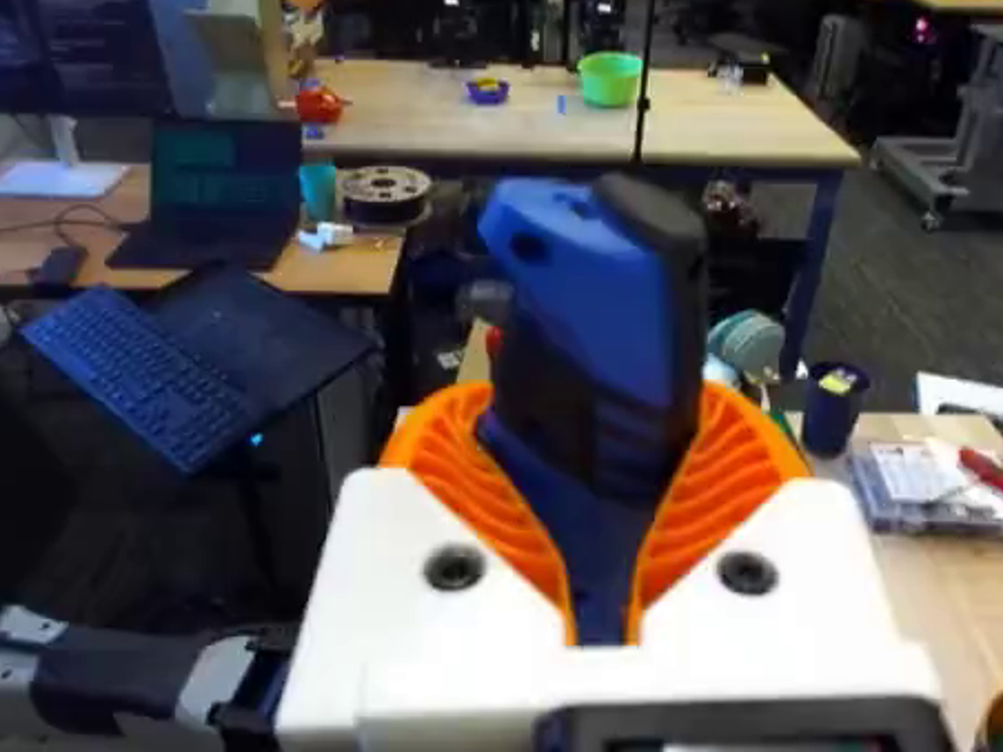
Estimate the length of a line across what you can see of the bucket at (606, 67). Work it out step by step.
Real size ≈ 18.0 cm
Edges: (582, 78), (640, 78)
Size in pixels = 640 - 582 = 58 px
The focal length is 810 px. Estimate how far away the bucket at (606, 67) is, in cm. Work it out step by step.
Depth = focal length · real size / size in pixels = 810 · 18.0 / 58 = 251.4 cm
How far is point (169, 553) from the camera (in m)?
1.948
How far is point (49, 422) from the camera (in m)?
2.318
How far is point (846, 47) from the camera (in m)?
4.687
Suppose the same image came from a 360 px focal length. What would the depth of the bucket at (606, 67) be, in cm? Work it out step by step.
Depth = focal length · real size / size in pixels = 360 · 18.0 / 58 = 111.7 cm
